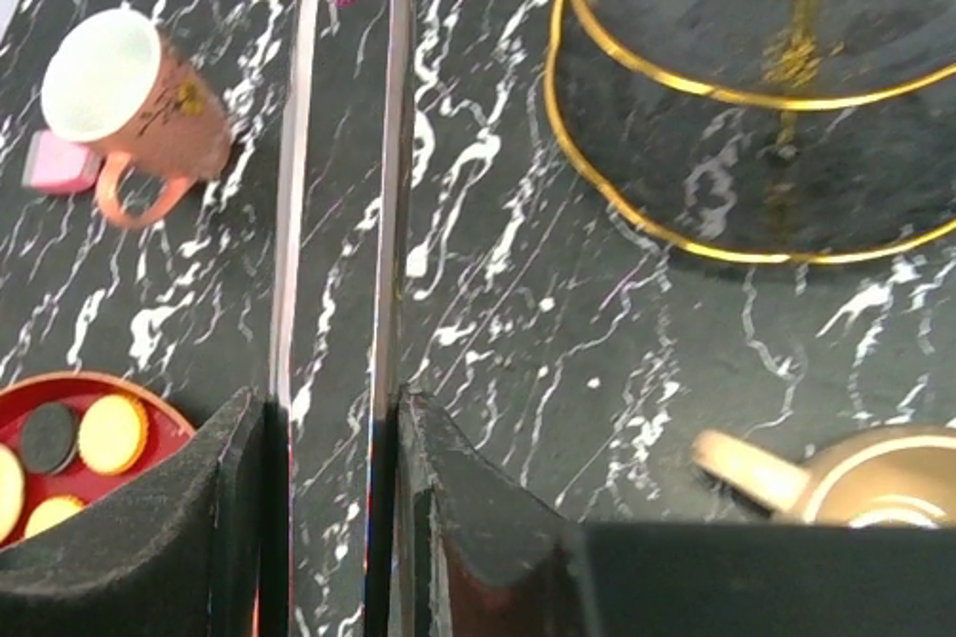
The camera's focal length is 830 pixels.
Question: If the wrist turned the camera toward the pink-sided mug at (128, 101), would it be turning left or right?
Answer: left

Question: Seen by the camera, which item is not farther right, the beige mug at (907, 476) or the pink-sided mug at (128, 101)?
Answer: the pink-sided mug

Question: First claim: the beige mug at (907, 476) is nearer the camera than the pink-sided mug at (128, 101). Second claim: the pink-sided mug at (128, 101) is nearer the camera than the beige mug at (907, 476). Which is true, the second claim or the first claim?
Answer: the first claim

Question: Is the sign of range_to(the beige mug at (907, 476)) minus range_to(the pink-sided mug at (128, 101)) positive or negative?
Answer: negative

